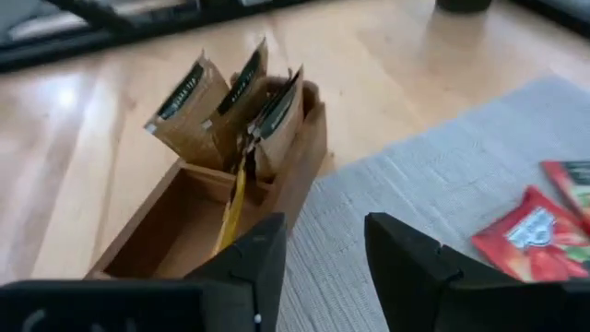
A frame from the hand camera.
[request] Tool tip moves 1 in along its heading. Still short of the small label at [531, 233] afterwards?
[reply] Yes
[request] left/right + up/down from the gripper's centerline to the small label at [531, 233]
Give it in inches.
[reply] right by 5.1 and down by 1.7
